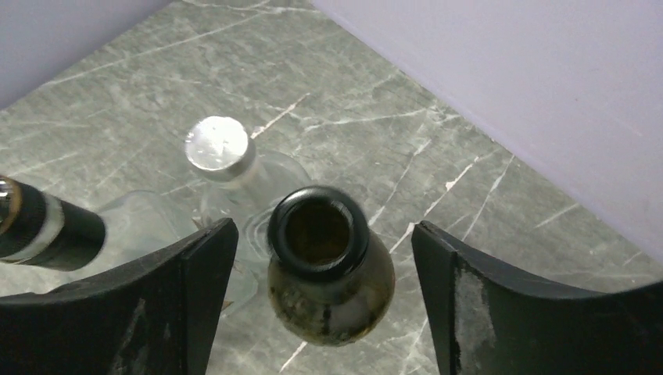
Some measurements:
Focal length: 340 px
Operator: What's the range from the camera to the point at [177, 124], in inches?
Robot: The depth of the point at [177, 124] is 17.6 inches.
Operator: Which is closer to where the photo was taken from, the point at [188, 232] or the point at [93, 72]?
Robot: Depth-wise, of the point at [188, 232] and the point at [93, 72], the nearer is the point at [188, 232].
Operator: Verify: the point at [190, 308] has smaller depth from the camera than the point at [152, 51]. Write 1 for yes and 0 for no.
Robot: 1
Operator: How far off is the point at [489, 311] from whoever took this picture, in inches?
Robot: Relative to the camera, the point at [489, 311] sits at a depth of 3.0 inches.
